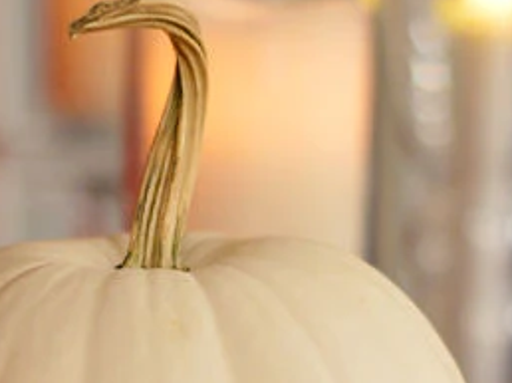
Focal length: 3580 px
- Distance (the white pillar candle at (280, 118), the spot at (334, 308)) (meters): 0.43
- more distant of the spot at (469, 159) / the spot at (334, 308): spot at (469, 159)
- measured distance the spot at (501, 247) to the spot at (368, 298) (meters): 0.65
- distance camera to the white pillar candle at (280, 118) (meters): 1.49
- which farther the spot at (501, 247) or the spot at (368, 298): spot at (501, 247)
